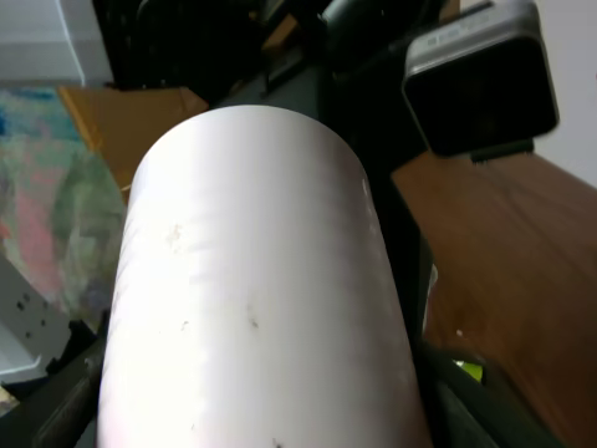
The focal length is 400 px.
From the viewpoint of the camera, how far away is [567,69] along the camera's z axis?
0.66 metres

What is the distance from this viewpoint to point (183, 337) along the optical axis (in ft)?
0.20

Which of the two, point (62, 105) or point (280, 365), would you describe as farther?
point (62, 105)

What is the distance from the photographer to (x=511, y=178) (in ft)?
2.38

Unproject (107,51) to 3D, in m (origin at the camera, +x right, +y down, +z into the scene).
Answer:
(-0.091, -0.082, 0.184)

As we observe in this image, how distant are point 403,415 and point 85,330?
458 millimetres

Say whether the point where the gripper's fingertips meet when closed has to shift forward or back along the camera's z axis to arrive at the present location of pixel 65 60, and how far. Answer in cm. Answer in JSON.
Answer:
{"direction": "forward", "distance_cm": 9.1}

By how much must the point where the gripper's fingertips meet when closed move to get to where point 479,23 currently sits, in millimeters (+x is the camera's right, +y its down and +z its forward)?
(68, -101, 44)

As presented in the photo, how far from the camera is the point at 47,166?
32.49 inches

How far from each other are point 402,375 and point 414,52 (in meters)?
0.12

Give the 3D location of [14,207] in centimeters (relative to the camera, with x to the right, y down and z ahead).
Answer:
(-64.2, -3.8, 85.5)

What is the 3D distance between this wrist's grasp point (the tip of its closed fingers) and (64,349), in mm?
390

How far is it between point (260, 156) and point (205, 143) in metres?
0.01

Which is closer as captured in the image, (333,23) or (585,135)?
(333,23)

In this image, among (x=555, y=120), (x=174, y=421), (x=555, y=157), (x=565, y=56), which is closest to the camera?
(x=174, y=421)

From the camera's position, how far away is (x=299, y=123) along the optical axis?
9.1 centimetres

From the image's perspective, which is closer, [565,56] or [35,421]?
[35,421]

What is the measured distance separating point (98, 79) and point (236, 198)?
0.16 meters

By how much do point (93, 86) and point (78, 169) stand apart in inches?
29.80

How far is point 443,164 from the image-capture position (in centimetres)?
80.0

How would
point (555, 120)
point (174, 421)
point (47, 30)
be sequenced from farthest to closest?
point (47, 30) → point (555, 120) → point (174, 421)

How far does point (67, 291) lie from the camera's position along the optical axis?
1020 mm

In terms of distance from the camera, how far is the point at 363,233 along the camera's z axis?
0.08m

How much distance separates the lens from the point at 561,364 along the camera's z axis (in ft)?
1.48

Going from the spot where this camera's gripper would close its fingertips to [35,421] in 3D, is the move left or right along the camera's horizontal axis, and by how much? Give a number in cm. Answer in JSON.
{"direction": "left", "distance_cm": 3.5}

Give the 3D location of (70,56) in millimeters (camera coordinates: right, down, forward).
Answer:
(-110, -81, 184)

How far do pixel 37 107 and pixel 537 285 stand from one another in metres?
0.91
